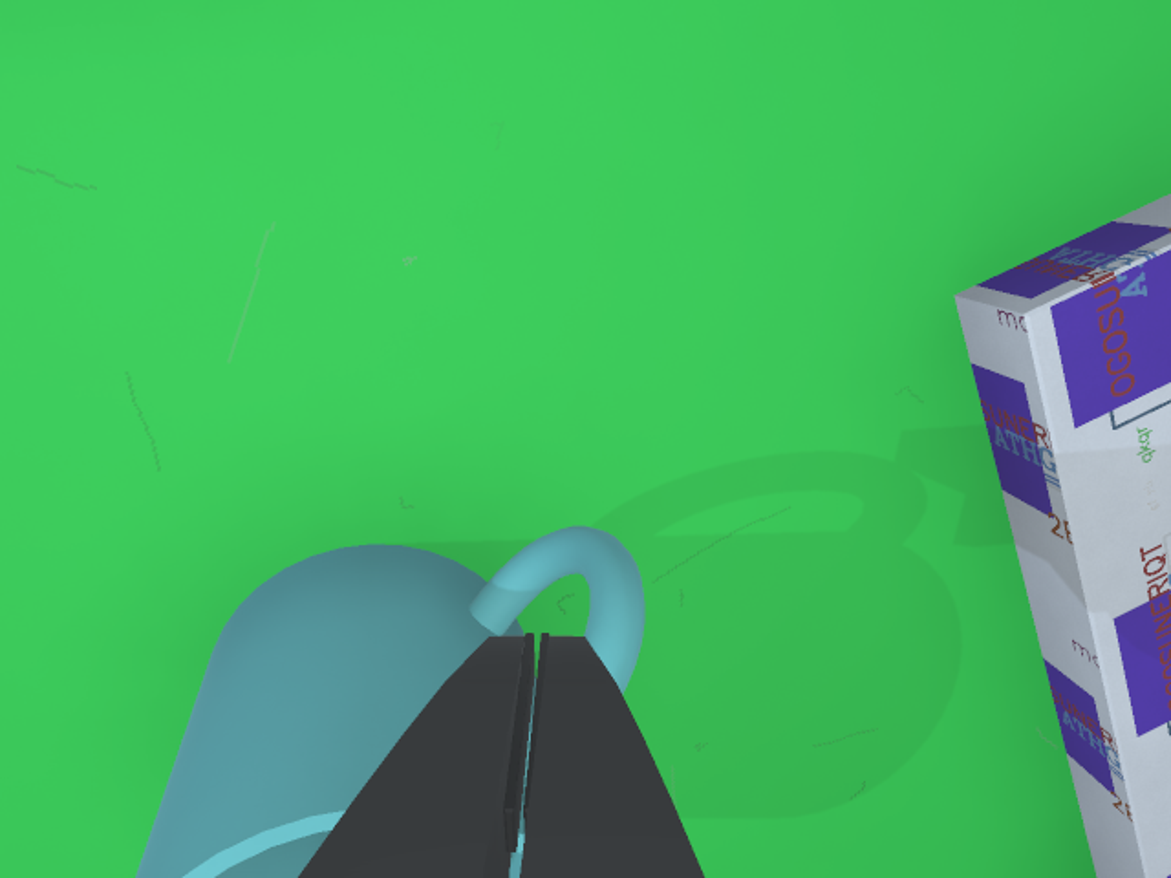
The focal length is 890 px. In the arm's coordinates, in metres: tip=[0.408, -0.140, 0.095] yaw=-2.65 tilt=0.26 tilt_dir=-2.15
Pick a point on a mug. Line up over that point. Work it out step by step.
Mug: at (352, 688)
Going straight down, the gripper lands at: (480, 458)
Gap right in the image ≈ -0.029 m
Gap up in the image ≈ -0.020 m
Image right, in the arm's axes = (cos(yaw), sin(yaw)) = (cos(-2.65), sin(-2.65)) = (-0.882, -0.472)
Image up, in the arm's axes = (-sin(yaw), cos(yaw)) = (0.472, -0.882)
Move = gap right * image right + gap up * image up = -0.029 * (-0.882, -0.472) + (-0.020) * (0.472, -0.882) = (0.016, 0.031) m
Target = tip + move = (0.408, -0.140) + (0.016, 0.031) = (0.424, -0.109) m
Distance to move = sqrt(0.016^2 + 0.031^2) = 0.035 m
Lined up to begin with (within 0.02 m)? 0.035 >= 0.02, so no
